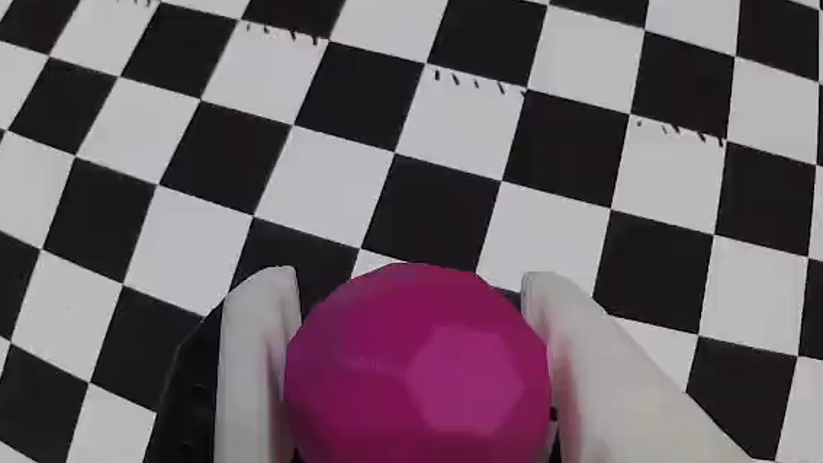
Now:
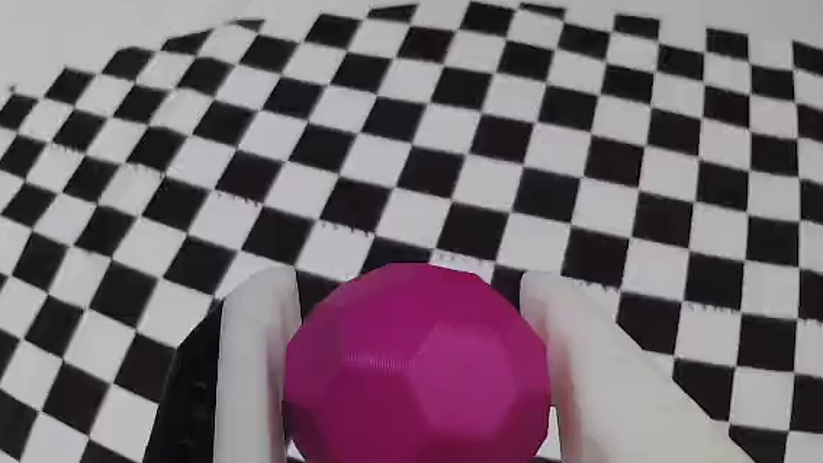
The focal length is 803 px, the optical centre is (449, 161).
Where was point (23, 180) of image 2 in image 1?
out of view
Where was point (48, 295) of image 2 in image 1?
out of view
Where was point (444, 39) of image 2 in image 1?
out of view
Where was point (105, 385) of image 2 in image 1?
out of view
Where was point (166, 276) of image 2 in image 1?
[15, 122]
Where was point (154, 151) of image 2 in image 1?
out of view
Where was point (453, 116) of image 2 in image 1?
out of view
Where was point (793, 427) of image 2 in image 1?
out of view
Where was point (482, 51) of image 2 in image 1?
out of view
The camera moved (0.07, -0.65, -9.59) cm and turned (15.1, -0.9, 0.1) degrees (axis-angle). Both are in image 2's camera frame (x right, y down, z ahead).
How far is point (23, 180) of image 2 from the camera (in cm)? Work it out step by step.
Match in image 1: out of view, so can't triangulate
Depth by eye ~ 26.6 cm
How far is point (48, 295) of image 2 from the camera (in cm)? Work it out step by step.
Match in image 1: out of view, so can't triangulate
Depth by eye ~ 23.4 cm
